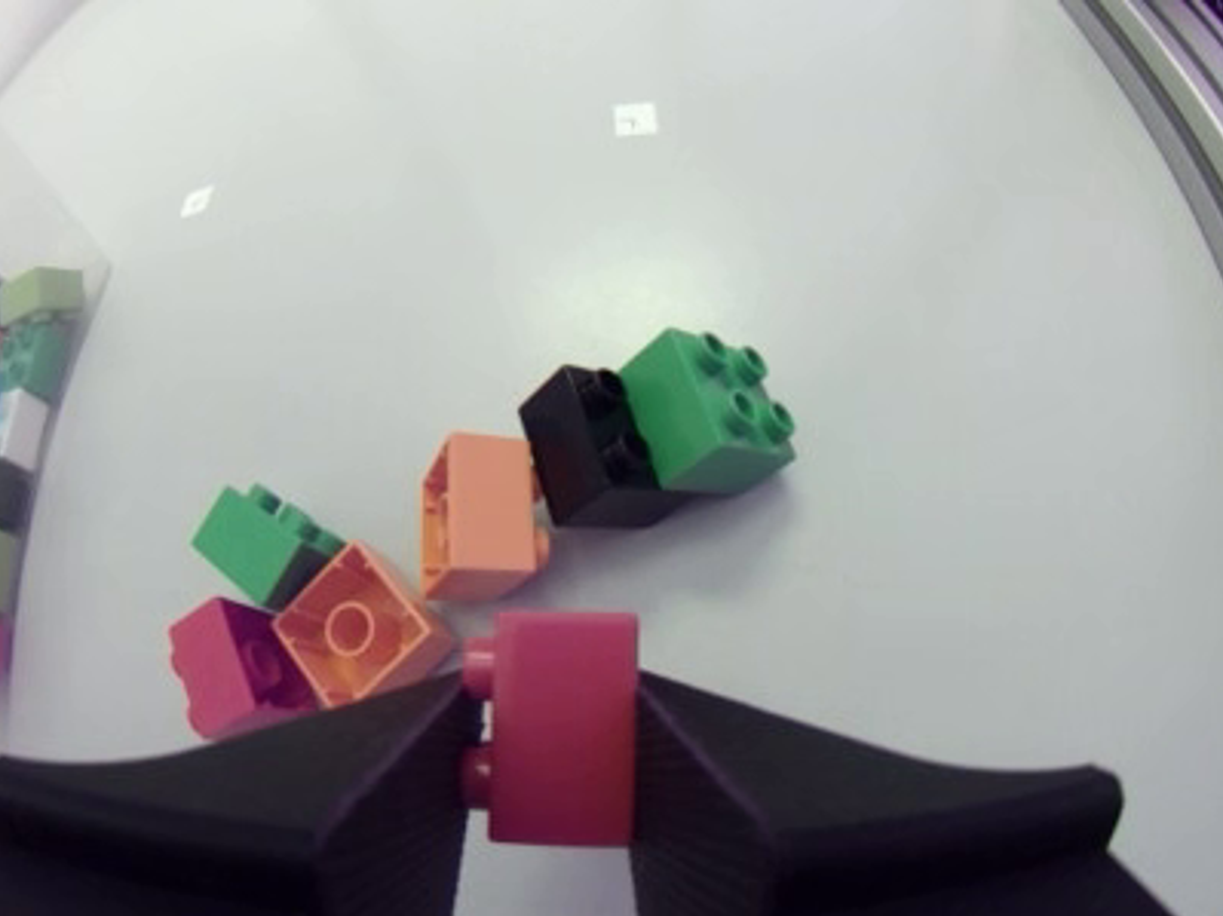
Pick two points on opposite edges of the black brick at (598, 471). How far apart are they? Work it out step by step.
Real size ≈ 3.9 cm
Endpoints: (542, 382), (633, 527)
Size in pixels = √((633 − 542)² + (527 − 382)²) = 171 px
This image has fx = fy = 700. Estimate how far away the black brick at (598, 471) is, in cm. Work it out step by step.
Depth = focal length × real size / size in pixels = 700 × 3.9 / 171 = 16.0 cm
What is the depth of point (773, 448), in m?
0.151
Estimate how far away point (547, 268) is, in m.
0.206
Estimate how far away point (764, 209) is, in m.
0.197
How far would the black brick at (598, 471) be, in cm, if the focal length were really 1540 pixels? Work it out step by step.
Depth = focal length × real size / size in pixels = 1540 × 3.9 / 171 = 35.1 cm
